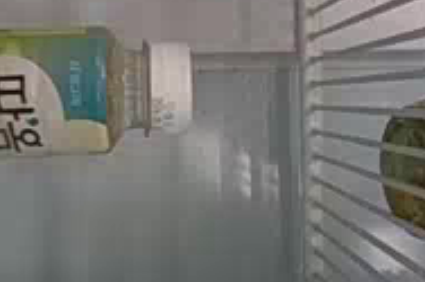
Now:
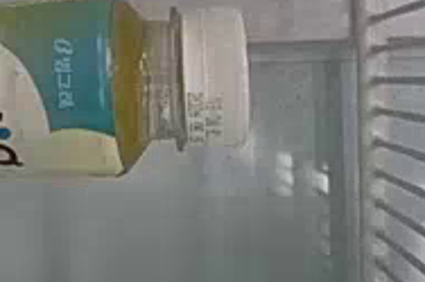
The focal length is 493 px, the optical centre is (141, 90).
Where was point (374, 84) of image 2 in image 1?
[312, 86]
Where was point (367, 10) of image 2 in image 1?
[307, 29]
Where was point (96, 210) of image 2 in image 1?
[89, 190]
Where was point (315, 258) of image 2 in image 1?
[267, 227]
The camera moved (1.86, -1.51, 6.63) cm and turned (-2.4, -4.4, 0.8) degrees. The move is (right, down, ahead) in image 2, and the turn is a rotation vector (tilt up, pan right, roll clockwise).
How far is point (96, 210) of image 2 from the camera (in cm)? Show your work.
In image 1: (89, 190)
Lens distortion: small
With the camera's turn undone = (89, 190) rotated by (2.4, 4.4, -0.8) degrees = (129, 169)
Shift in y = 169 − 210 = -41 px
Pixels from centre = 169 − 90 = 79 px
Depth = (focal length × move down − pixels from centre × move ahead) ÷ shift = (493 × (-1.51) − 79 × 6.63) ÷ (-41) = (-744.43 − 523.77) ÷ (-41) = -1268.2 ÷ (-41) = 30.9 cm
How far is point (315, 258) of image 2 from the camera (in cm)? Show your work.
In image 1: (267, 227)
Lens distortion: small
With the camera's turn undone = (267, 227) rotated by (2.4, 4.4, -0.8) degrees = (308, 206)
Shift in y = 206 − 258 = -52 px
Pixels from centre = 206 − 90 = 116 px
Depth = (focal length × move down − pixels from centre × move ahead) ÷ shift = (493 × (-1.51) − 116 × 6.63) ÷ (-52) = (-744.43 − 769.08) ÷ (-52) = -1513.51 ÷ (-52) = 29.1 cm
